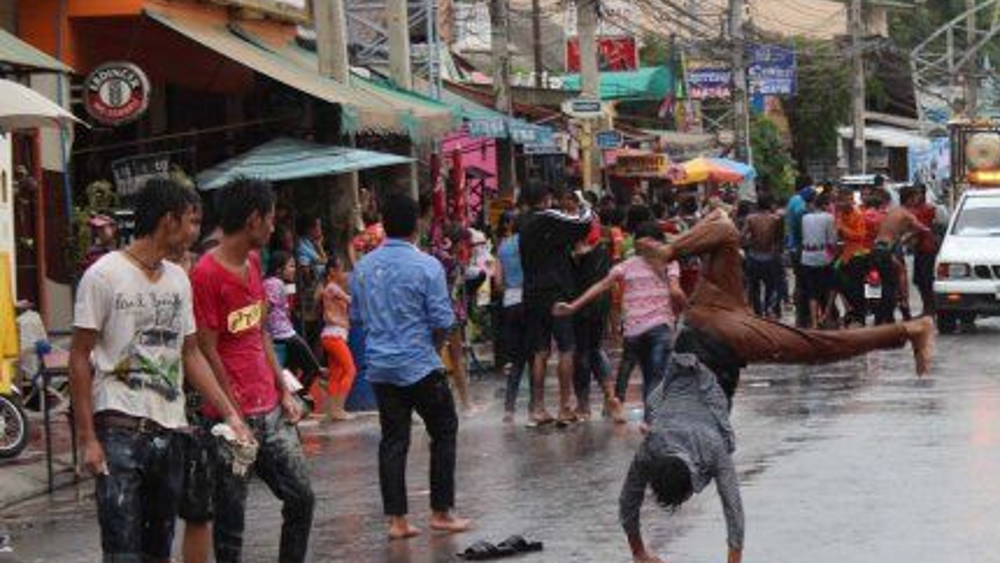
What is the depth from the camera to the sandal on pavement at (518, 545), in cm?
1171.1
